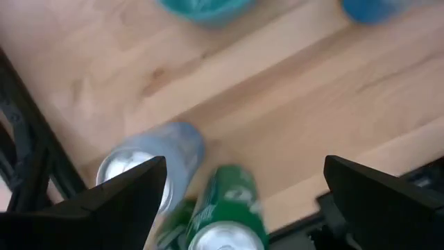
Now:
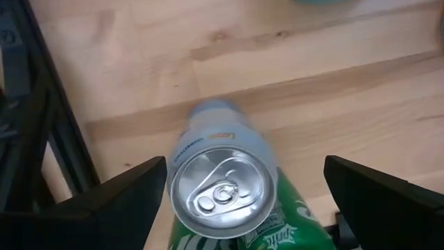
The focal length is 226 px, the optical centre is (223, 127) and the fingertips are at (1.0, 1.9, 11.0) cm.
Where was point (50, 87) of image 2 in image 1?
[49, 145]
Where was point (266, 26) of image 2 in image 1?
[192, 53]
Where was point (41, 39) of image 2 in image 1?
[38, 112]
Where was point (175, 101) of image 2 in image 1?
[139, 131]
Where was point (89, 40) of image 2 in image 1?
[70, 104]
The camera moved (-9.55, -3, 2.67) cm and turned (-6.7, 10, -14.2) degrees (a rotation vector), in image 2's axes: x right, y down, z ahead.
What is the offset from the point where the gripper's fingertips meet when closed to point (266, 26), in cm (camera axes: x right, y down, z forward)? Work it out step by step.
Match in image 1: (192, 53)
Lens distortion: small
Corrected for the turn = (192, 53) rotated by (6.7, -10, 14.2) degrees = (173, 8)
Parallax in x = 173 − 266 = -93 px
Pixels from centre = 173 − 223 = -50 px
Depth = (focal length × move right − pixels from centre × move ahead) / parallax = (226 × (-9.55) − (-50) × 2.67) / (-93) = (-2158.3 − (-133.5)) / (-93) = -2024.8 / (-93) = 21.8 cm
Right of the camera = (x − centre x) × depth / focal length = (266 − 223) × 21.8 / 226 = 4.1 cm
Down from the camera = (y − centre y) × depth / focal length = (26 − 127) × 21.8 / 226 = -9.7 cm
From the fingertips = (right, down, depth) − fingertips = (4.1, -9.7, 21.8) − (1.0, 1.9, 11.0) = (3.1, -11.6, 10.8) cm
Is that point where the fingertips would close? no
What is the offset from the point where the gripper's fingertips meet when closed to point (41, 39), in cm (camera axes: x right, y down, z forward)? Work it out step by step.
Match in image 1: (38, 112)
Lens distortion: small
Corrected for the turn = (38, 112) rotated by (6.7, -10, 14.2) degrees = (-31, 19)
Parallax in x = -31 − 41 = -72 px
Pixels from centre = -31 − 223 = -254 px
Depth = (focal length × move right − pixels from centre × move ahead) / parallax = (226 × (-9.55) − (-254) × 2.67) / (-72) = (-2158.3 − (-678.18)) / (-72) = -1480.12 / (-72) = 20.6 cm
Right of the camera ≈ -16.9 cm
Down from the camera ≈ -8.1 cm
From the fingertips = (right, down, depth) − fingertips = (-16.9, -8.1, 20.6) − (1.0, 1.9, 11.0) = (-17.9, -10.0, 9.6) cm
Is that point where the fingertips would close? no
